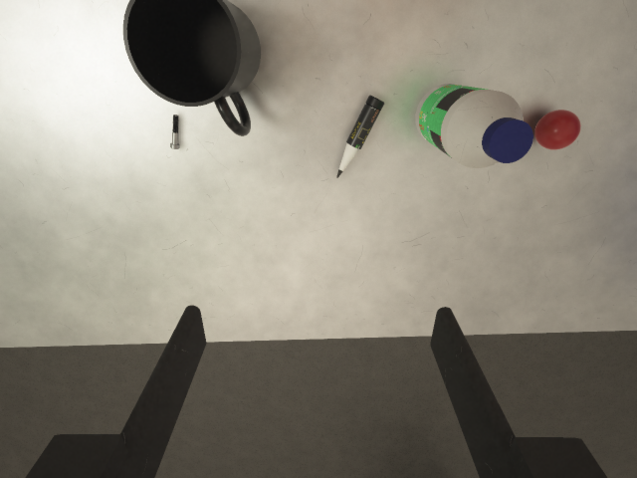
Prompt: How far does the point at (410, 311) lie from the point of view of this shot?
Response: 49.7 centimeters

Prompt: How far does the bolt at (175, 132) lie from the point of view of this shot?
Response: 38.4 centimeters

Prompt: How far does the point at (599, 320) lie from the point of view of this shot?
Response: 50.5 centimeters

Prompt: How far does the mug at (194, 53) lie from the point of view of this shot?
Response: 35.4 centimeters

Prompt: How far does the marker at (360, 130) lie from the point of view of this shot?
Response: 37.4 centimeters

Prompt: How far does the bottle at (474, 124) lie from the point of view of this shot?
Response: 27.1 centimeters

